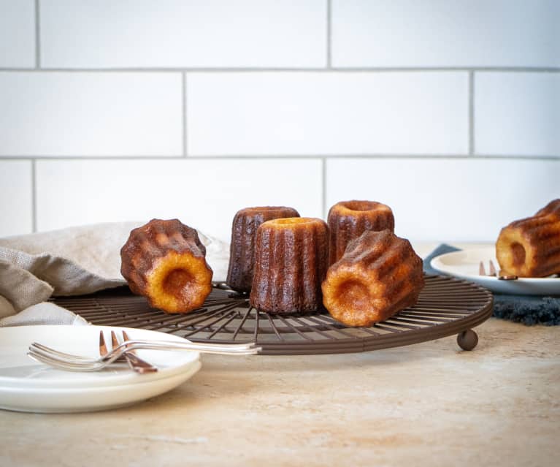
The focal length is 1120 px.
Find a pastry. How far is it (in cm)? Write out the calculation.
Position in the image: (373, 279)
Edge pixels: (329, 312), (412, 249)
Span in pixels = sqrt((412 - 329)^2 + (312 - 249)^2) = 104 px
True span ≈ 5.9 cm
Distance from the camera = focal length * true span / span in pixels = 1120 * 5.9 / 104 = 63.5 cm
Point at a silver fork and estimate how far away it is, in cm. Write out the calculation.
Position in the image: (128, 346)
Edge pixels: (32, 357), (260, 348)
Span in pixels = sqrt((260 - 32)^2 + (357 - 348)^2) = 228 px
True span ≈ 11.2 cm
Distance from the camera = focal length * true span / span in pixels = 1120 * 11.2 / 228 = 55.0 cm
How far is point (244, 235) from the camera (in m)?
0.735
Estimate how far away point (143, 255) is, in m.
0.688
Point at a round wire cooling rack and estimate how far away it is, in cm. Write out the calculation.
Position in the image: (301, 327)
Edge pixels: (56, 301), (483, 319)
Span in pixels = sqrt((483 - 56)^2 + (319 - 301)^2) = 427 px
True span ≈ 25.1 cm
Distance from the camera = focal length * true span / span in pixels = 1120 * 25.1 / 427 = 65.8 cm
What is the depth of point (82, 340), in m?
0.597
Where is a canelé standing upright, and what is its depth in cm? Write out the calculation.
Position in the image: (290, 264)
Edge pixels: (278, 313), (301, 217)
Span in pixels = sqrt((301 - 278)^2 + (313 - 217)^2) = 99 px
True span ≈ 6.0 cm
Distance from the camera = focal length * true span / span in pixels = 1120 * 6.0 / 99 = 67.9 cm
